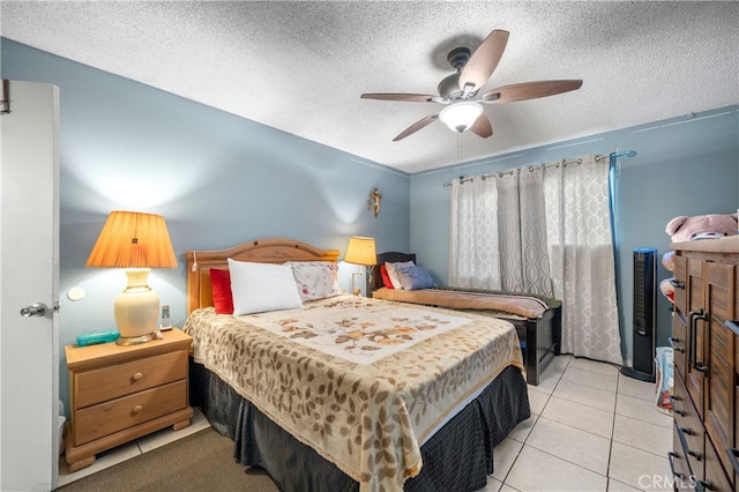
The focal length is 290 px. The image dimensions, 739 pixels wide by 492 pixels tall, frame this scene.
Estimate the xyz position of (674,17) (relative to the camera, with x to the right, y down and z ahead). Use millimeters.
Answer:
(1638, -1223, 1562)

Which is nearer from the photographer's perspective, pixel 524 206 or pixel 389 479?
pixel 389 479

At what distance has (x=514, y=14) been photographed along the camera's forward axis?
5.02 ft

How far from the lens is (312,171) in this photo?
3.35 m

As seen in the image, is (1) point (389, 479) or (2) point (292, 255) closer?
(1) point (389, 479)

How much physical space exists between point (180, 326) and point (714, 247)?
9.83 feet

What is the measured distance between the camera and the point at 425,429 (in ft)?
3.89

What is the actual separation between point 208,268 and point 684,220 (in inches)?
161

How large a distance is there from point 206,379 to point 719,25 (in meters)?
3.83

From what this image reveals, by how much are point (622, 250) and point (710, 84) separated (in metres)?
1.52

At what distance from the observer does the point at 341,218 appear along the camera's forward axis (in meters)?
3.70

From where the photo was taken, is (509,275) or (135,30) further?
(509,275)

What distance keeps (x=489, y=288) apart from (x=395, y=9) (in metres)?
3.26

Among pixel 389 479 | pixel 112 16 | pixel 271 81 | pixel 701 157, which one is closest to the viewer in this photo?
pixel 389 479

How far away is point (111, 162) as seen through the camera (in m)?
2.06

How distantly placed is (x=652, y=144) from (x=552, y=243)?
4.21ft

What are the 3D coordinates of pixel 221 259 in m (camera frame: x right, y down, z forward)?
(-1.29, 0.12, 2.54)

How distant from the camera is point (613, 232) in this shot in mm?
3068

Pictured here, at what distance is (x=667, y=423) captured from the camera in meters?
2.00

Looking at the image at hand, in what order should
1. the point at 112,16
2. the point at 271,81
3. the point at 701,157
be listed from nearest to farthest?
1. the point at 112,16
2. the point at 271,81
3. the point at 701,157

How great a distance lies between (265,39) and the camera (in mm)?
1731

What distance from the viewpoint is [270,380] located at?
1460 mm

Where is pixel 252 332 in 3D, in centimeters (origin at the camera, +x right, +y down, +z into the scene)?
(-71, 52, 177)
